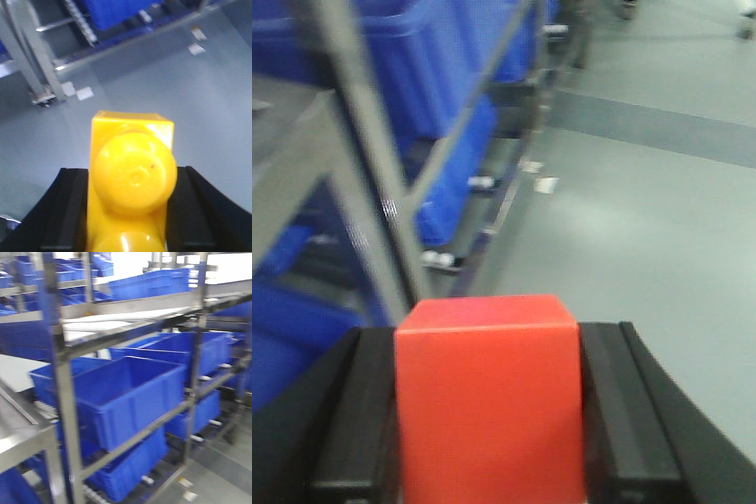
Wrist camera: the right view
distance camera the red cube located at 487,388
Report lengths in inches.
3.9 in
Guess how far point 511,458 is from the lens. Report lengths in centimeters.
10.2 cm
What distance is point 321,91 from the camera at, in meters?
0.452 m
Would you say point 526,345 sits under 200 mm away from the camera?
yes
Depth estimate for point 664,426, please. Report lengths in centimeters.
8.3 cm
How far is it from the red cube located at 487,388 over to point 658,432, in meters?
0.032 m
